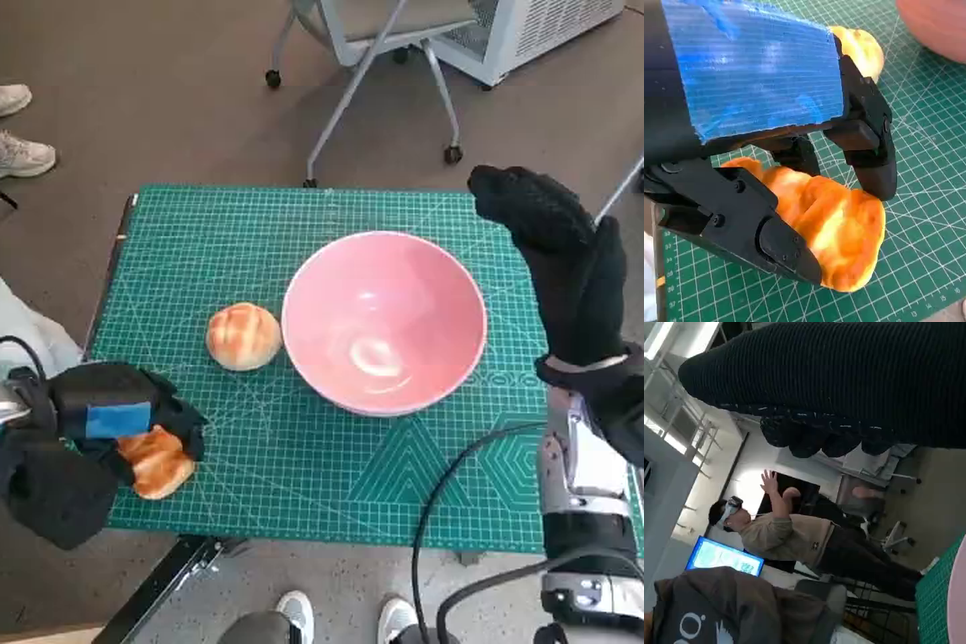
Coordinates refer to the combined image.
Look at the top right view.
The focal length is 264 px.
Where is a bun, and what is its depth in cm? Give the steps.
Location: (861, 50)
Endpoints: (842, 26), (881, 71)
Size in the image = √((881 - 842)² + (71 - 26)²) = 60 px
True size ≈ 5.2 cm
Distance from the camera = focal length · true size / size in the image = 264 · 5.2 / 60 = 22.9 cm
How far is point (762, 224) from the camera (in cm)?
8.5
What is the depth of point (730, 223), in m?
0.076
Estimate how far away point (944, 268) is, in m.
0.160
